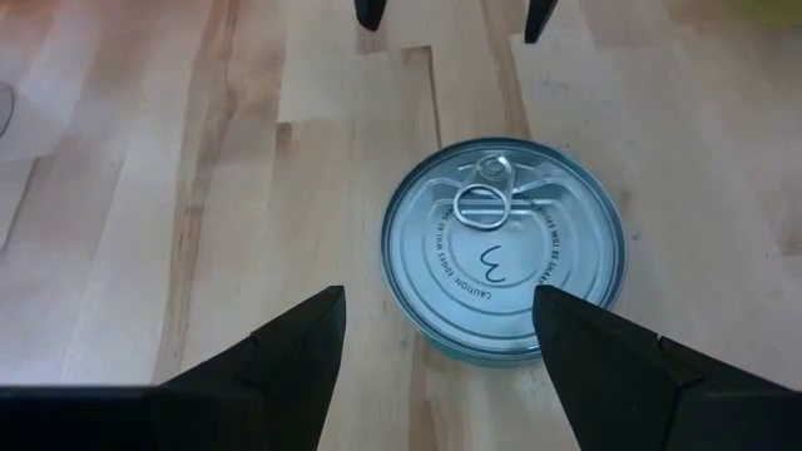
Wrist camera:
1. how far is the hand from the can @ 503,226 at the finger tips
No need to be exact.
Approx. 5 cm.
